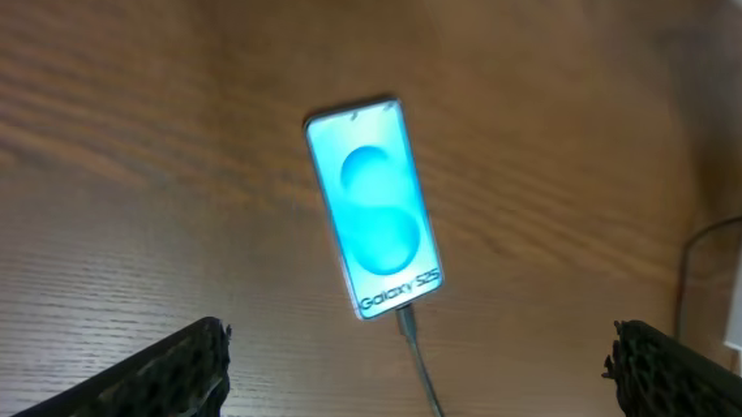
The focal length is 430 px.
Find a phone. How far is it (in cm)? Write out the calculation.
Location: (356, 133)
Edge pixels: (349, 105), (399, 305)
Apparent span = sqrt((399 - 349)^2 + (305 - 105)^2) = 206 px
Actual span ≈ 14.9 cm
Distance = focal length * actual span / apparent span = 430 * 14.9 / 206 = 31.1 cm
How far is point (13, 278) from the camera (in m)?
0.22
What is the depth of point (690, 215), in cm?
48.6
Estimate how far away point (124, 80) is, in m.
0.23
